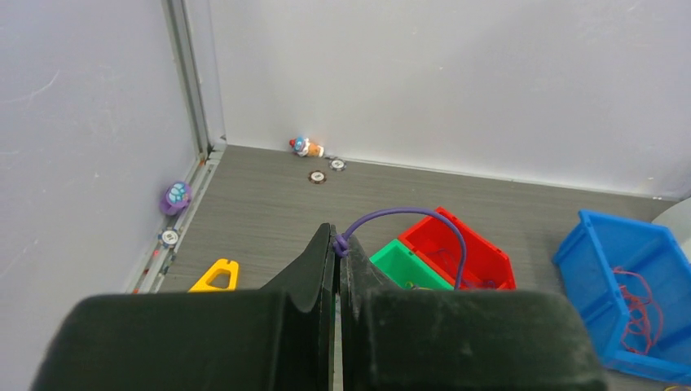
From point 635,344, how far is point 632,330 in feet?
0.082

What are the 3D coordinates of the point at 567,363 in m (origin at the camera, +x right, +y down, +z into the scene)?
(0.019, 0.015, 0.031)

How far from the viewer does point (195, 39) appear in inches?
25.62

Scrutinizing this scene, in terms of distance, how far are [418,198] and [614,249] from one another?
14.49 inches

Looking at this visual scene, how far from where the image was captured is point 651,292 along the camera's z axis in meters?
0.593

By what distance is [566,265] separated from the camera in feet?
2.069

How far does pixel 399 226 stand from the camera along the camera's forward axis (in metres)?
0.687

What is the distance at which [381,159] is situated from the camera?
825 millimetres

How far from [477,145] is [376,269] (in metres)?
0.758

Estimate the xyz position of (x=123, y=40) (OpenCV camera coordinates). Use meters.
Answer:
(-0.313, -0.220, 0.491)

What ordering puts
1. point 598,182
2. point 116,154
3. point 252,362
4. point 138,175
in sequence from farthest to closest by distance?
point 598,182 → point 138,175 → point 116,154 → point 252,362

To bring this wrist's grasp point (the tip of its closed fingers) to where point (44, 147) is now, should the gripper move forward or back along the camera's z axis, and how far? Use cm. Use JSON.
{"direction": "forward", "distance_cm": 23.3}

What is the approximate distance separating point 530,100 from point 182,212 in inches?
28.41

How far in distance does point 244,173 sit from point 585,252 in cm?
64.8

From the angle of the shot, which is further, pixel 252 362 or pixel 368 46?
pixel 368 46

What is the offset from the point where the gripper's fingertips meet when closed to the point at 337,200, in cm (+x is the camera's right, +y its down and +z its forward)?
(-1.3, -1.0, 56.6)

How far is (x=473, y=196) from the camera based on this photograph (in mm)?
770

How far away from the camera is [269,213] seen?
26.43 inches

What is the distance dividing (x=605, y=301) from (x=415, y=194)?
37.2 cm

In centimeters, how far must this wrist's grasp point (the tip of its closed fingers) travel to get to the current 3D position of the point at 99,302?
11.8

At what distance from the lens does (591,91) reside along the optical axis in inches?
27.15

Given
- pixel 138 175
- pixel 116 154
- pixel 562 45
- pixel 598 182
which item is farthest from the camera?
pixel 598 182

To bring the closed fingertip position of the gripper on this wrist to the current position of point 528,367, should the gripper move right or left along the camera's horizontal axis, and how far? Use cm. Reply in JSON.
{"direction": "right", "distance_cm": 1.9}

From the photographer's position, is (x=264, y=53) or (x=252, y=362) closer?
(x=252, y=362)

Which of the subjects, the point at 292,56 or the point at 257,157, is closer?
the point at 292,56

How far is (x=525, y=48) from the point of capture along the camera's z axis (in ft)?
2.097

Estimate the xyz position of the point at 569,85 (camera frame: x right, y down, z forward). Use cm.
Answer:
(43.8, -21.9, 68.3)
